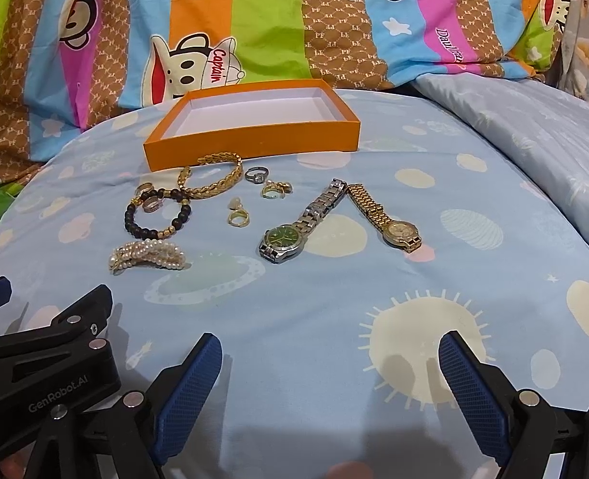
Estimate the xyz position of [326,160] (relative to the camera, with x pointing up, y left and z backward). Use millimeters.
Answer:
(73, -28, -266)

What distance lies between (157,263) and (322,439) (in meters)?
0.14

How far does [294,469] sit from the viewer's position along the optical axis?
3.65 inches

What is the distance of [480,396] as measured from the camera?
6.8 cm

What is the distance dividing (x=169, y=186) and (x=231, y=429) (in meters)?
0.21

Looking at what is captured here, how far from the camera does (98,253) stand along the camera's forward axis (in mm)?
192

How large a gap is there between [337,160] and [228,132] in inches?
4.06

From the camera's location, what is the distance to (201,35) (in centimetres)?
48.7

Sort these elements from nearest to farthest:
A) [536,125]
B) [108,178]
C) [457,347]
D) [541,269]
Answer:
[457,347]
[541,269]
[108,178]
[536,125]

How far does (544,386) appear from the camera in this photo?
99mm

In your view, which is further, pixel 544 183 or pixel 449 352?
pixel 544 183

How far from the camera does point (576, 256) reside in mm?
161

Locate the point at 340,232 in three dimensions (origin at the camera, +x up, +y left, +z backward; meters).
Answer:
(0.005, -0.030, -0.192)

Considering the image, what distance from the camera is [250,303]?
0.15 m

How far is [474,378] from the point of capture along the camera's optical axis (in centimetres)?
7.4

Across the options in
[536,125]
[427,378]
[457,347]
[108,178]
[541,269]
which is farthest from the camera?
[536,125]

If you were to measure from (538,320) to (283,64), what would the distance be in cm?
57.0

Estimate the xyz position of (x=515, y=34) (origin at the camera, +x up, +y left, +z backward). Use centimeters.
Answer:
(58.1, -57.0, -49.9)

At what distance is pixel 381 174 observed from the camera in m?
0.24

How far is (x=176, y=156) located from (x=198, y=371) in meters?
0.23

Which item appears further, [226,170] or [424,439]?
[226,170]

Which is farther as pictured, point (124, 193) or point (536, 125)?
point (536, 125)

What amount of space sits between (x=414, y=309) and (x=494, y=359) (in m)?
0.05
